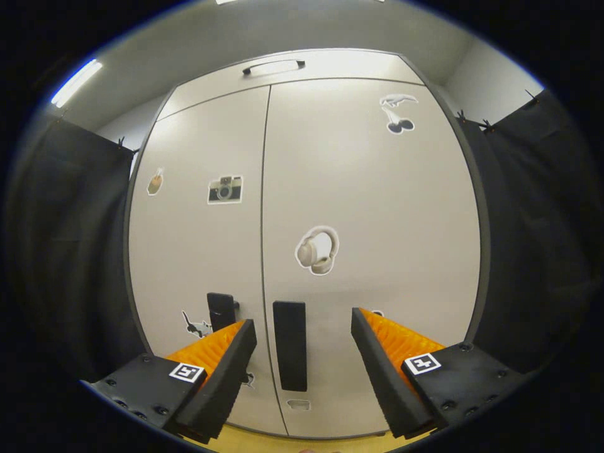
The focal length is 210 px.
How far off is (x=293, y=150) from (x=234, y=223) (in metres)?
0.118

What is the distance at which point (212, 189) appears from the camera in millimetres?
230

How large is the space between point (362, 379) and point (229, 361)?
0.641 ft

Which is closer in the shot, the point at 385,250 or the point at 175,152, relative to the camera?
the point at 385,250

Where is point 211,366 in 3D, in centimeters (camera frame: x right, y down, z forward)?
(-4.5, 7.9, 7.0)

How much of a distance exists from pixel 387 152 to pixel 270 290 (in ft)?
0.721

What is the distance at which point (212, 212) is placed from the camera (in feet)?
0.742

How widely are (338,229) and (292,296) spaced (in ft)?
0.301

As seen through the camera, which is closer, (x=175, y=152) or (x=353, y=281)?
(x=353, y=281)

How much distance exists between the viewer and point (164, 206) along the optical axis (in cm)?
23.9

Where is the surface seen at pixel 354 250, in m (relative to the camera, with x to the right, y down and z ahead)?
(0.053, 0.027, 0.196)

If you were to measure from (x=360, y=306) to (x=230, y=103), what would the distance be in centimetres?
37.0

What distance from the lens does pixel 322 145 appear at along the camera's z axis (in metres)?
0.218

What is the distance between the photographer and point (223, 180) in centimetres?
23.0

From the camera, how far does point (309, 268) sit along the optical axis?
0.657 ft

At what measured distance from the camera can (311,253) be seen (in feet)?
0.663

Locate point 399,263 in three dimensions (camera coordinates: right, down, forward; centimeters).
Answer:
(10.0, 4.3, 18.6)

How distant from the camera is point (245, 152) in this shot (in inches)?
9.15

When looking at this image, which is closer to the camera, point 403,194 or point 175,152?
point 403,194

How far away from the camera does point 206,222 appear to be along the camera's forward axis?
22.5 cm

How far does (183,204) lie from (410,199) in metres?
0.277
